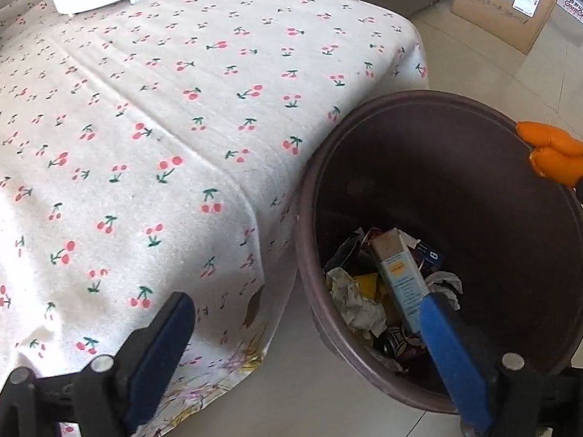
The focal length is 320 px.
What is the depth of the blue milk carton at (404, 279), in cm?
37.6
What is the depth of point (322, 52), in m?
0.224
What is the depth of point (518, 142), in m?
0.249
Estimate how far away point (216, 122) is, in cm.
18.3
